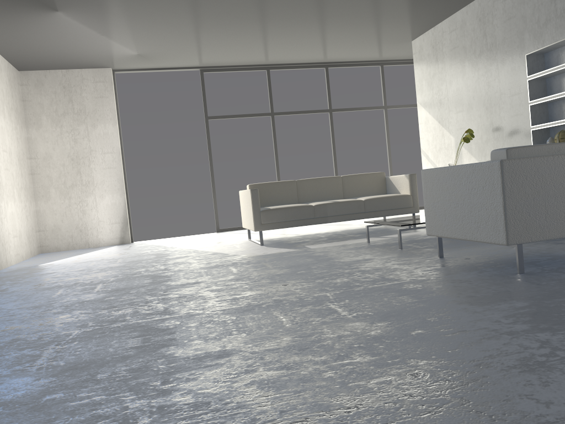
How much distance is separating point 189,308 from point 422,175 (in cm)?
174

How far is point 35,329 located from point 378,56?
6.69 m

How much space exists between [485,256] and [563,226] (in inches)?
24.5

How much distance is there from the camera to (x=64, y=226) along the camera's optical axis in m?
6.81

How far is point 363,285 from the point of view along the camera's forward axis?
2.62m

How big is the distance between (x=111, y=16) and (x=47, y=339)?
3948mm

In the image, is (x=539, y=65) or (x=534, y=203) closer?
(x=534, y=203)

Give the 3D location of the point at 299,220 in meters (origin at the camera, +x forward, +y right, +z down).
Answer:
(5.14, 0.18, 0.08)

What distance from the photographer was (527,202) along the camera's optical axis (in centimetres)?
250

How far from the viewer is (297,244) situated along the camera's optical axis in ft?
15.8

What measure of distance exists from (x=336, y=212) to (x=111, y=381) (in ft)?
12.7

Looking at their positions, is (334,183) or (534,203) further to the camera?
(334,183)

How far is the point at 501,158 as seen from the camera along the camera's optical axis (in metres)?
2.59

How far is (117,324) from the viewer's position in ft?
7.45

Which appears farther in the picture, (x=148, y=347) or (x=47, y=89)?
(x=47, y=89)

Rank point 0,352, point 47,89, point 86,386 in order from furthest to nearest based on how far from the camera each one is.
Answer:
point 47,89 → point 0,352 → point 86,386

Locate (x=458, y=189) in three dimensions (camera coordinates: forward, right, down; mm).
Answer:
(2844, 1022, -130)

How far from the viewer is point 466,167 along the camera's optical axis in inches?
108

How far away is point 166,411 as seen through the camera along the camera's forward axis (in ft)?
4.21

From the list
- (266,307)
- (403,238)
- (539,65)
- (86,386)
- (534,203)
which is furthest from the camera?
(539,65)

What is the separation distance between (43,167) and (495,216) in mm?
6099

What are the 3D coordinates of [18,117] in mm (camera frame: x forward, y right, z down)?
(6388, -3447, -1235)

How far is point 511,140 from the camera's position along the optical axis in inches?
208
